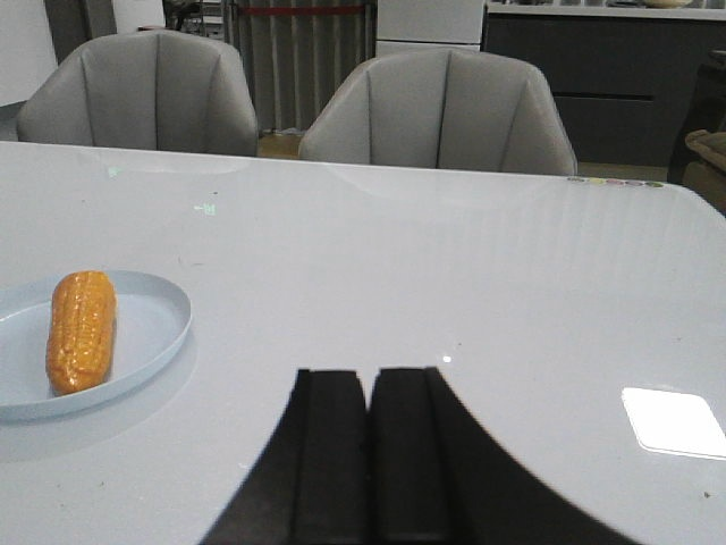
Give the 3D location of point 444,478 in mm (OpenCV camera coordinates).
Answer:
(13, 33, 86)

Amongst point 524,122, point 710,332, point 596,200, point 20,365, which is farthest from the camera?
point 524,122

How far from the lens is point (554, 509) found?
0.075 metres

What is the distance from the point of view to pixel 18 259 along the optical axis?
22.30 inches

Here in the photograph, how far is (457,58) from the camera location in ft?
3.415

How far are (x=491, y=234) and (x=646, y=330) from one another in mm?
218

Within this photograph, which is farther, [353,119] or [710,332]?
[353,119]

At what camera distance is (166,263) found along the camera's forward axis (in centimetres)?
56.6

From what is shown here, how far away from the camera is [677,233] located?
0.669 m

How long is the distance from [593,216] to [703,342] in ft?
0.921

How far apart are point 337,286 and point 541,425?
22.8cm

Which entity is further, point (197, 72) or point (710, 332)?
point (197, 72)

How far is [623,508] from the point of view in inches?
12.37

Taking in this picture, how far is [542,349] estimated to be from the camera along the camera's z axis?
0.449m

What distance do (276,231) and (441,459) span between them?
0.571 m

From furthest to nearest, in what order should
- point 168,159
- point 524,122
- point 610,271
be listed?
point 524,122, point 168,159, point 610,271

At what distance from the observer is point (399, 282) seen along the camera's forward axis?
54.3 cm

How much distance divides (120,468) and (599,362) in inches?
13.53

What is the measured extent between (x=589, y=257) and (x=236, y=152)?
0.734 m

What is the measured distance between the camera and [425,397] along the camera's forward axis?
0.105 meters

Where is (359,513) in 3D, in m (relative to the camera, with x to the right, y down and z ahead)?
(0.000, 0.035, 0.078)

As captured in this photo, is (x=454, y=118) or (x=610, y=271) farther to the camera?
(x=454, y=118)

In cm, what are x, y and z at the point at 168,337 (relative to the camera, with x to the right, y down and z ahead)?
(-15.2, 6.2, 44.7)
